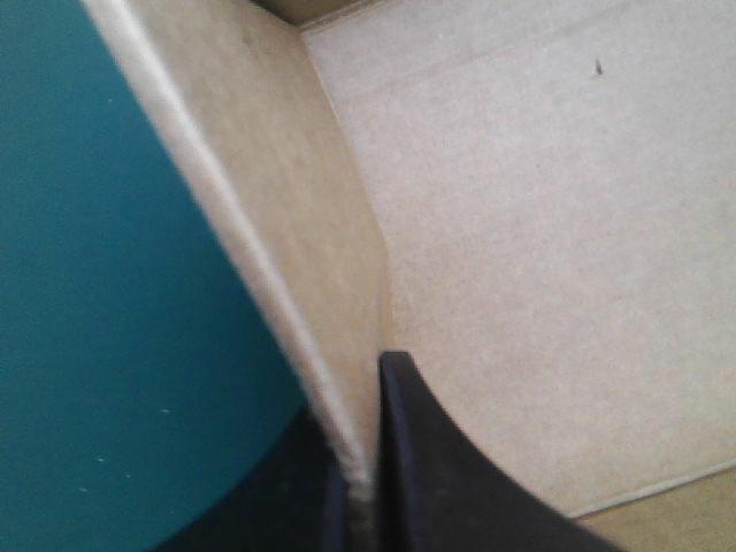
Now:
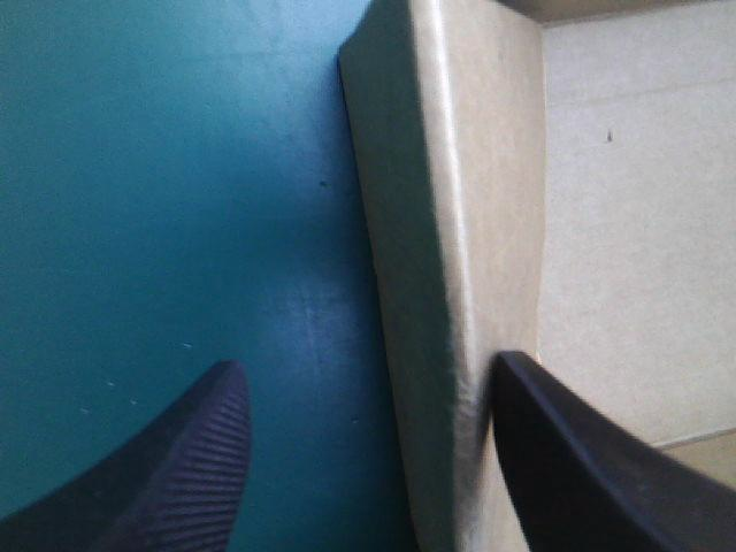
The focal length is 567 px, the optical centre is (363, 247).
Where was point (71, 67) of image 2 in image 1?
out of view
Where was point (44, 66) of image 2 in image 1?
out of view
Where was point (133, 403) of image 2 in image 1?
[127, 476]
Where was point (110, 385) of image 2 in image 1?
[100, 462]
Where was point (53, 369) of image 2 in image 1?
[42, 454]
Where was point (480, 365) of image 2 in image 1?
moved
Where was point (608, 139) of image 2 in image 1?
[597, 66]
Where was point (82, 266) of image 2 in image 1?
[38, 347]
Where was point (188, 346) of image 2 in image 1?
[163, 411]
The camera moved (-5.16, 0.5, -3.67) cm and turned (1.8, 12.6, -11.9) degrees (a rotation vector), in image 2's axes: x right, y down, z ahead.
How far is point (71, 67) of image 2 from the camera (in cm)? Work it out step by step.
Match in image 1: out of view, so can't triangulate
Estimated depth: about 18.0 cm
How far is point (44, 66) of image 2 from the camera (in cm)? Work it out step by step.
Match in image 1: out of view, so can't triangulate
Estimated depth: about 17.8 cm
